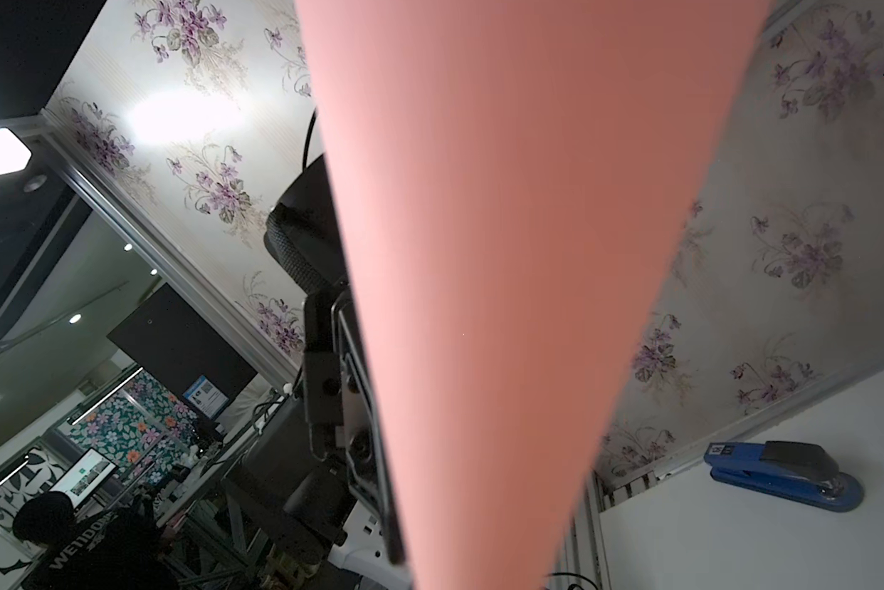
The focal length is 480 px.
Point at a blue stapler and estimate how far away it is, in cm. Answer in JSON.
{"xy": [788, 469], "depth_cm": 51.1}
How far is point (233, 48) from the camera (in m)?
0.623
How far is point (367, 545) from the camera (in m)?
0.452
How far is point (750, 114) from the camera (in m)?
0.568
